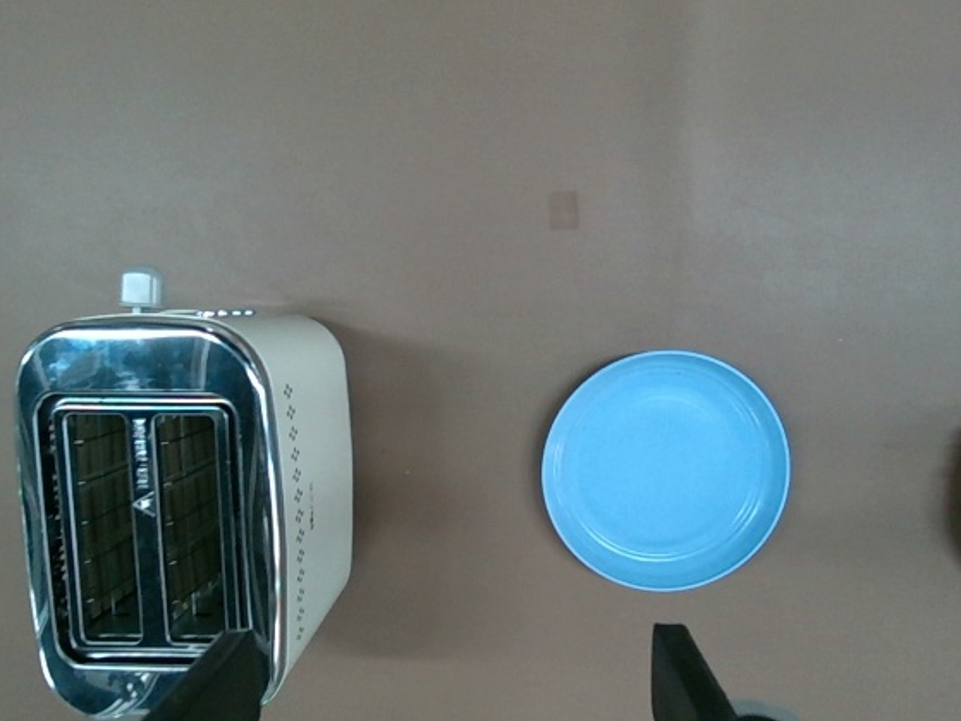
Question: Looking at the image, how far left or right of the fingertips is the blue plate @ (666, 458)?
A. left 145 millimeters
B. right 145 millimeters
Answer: B

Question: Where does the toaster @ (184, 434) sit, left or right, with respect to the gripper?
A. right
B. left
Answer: B

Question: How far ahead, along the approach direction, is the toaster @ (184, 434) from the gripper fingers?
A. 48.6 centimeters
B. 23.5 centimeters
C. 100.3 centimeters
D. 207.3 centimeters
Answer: B

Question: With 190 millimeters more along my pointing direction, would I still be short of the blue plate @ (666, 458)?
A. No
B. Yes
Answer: B

